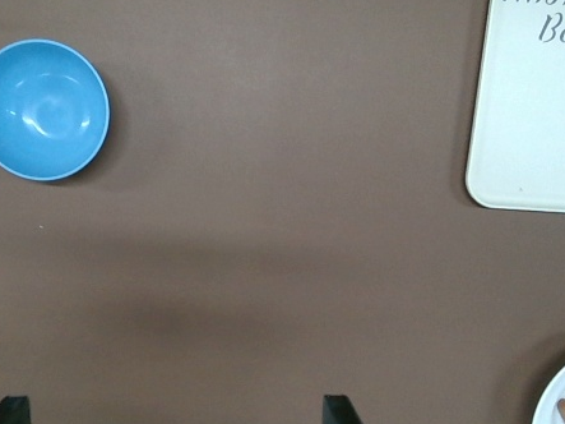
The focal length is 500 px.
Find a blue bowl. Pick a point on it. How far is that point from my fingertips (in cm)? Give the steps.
Where the fingertips would meet: pixel (178, 406), depth ≈ 16.4 cm
Blue bowl: pixel (40, 104), depth ≈ 51.1 cm
Ahead = object depth − fingertip depth = 51.1 − 16.4 = 34.7 cm
Right of the fingertips ≈ -16.5 cm
Down from the fingertips ≈ -18.1 cm
Straight-line distance = √(ahead² + right² + down²) = √(34.7² + (-16.5)² + (-18.1)²) = 42.5 cm
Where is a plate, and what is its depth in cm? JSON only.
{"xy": [541, 156], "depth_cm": 53.4}
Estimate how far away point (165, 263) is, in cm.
55.2
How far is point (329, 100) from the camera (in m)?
0.53
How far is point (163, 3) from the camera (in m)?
0.51
